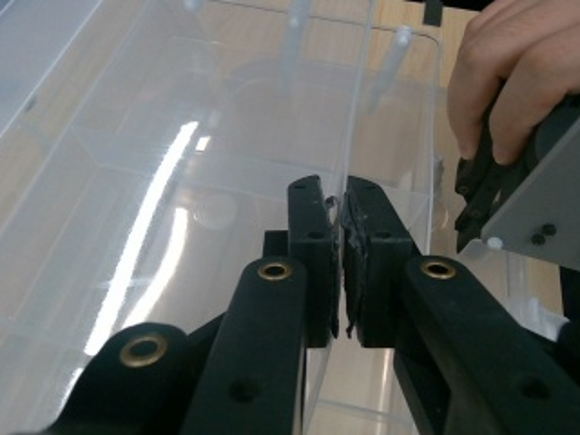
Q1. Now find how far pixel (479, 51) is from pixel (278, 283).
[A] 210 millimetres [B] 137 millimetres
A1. [B] 137 millimetres

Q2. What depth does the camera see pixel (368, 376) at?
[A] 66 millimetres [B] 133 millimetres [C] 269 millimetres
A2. [C] 269 millimetres

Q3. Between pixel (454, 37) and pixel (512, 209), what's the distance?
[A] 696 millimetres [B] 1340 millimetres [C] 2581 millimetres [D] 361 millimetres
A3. [D] 361 millimetres

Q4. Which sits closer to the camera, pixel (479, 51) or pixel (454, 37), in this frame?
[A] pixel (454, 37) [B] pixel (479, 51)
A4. [B] pixel (479, 51)

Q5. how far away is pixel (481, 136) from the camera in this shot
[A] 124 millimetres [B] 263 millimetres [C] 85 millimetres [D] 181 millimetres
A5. [D] 181 millimetres

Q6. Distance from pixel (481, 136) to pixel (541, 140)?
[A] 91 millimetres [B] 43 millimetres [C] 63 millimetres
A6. [B] 43 millimetres

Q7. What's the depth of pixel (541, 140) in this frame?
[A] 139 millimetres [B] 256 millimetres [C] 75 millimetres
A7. [A] 139 millimetres

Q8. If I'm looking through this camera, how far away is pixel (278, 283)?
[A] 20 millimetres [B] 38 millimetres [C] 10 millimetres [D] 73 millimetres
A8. [D] 73 millimetres

